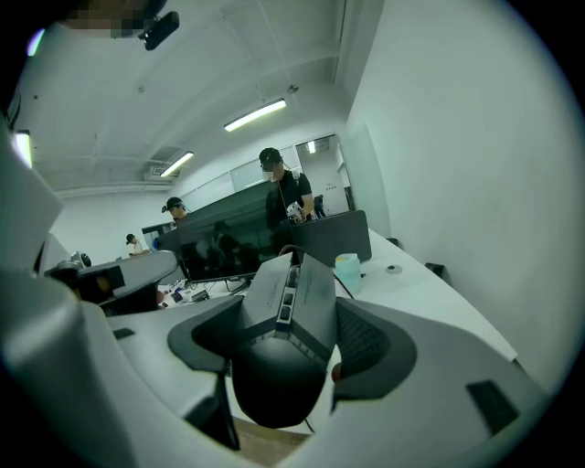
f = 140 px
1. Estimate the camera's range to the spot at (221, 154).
About 299 cm
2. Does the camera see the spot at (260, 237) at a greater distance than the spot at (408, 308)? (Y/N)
Y
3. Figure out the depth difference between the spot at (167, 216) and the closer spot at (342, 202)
About 60 cm
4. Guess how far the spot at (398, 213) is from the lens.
About 156 cm
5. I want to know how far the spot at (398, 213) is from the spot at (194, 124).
About 438 cm
